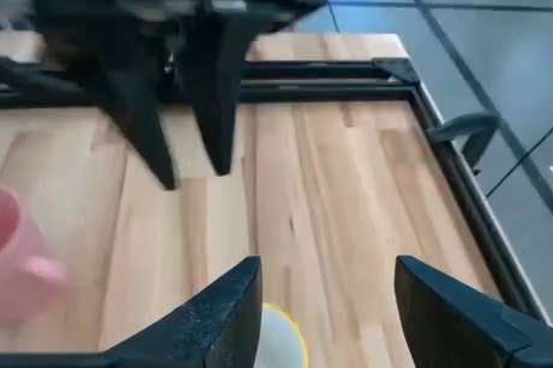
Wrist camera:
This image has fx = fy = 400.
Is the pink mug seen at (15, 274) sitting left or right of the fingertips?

left

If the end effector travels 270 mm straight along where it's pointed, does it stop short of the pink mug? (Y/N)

N

